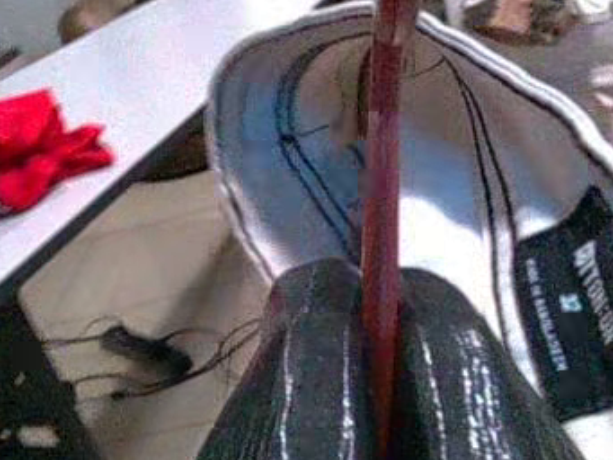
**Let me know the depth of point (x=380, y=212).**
0.08 m

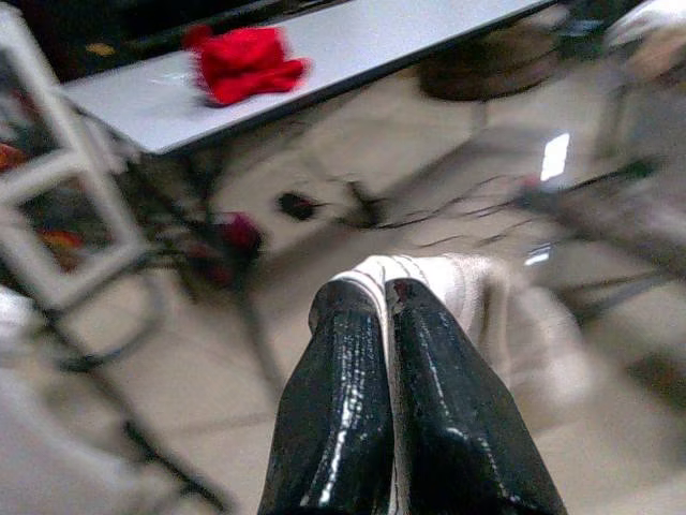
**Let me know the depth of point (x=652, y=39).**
0.54 m

